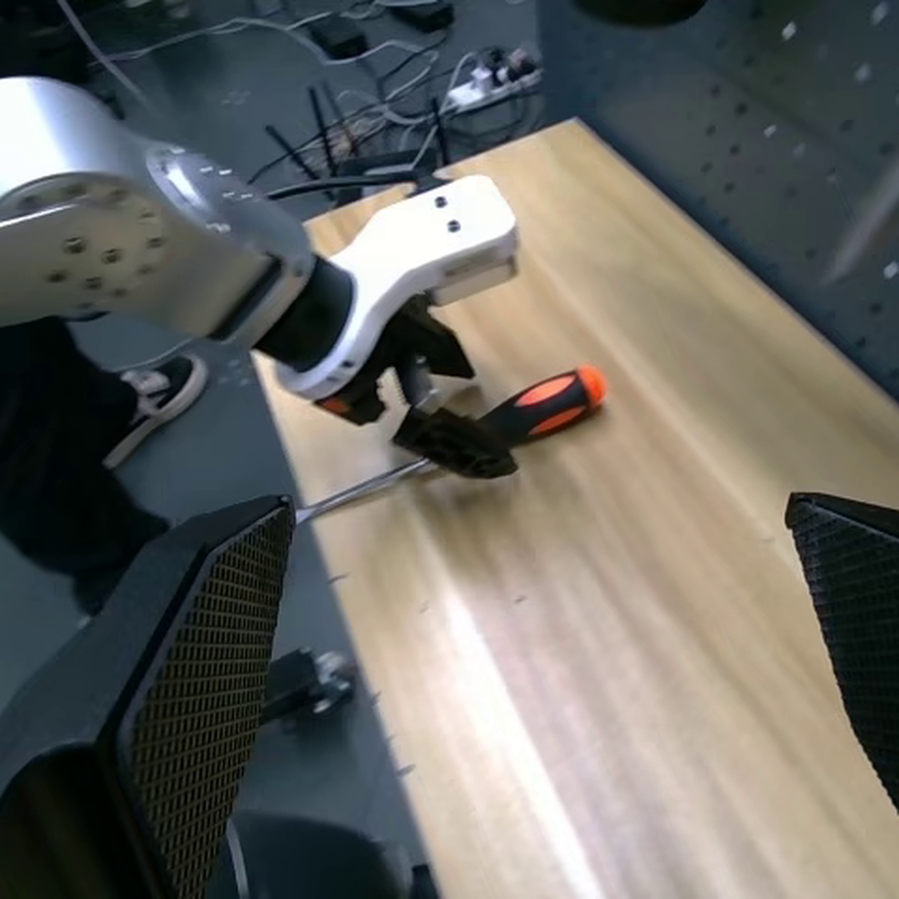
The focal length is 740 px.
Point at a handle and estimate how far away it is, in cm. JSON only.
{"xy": [557, 403], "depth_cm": 38.1}
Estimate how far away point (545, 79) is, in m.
0.626
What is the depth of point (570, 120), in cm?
59.3
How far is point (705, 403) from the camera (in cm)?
39.3
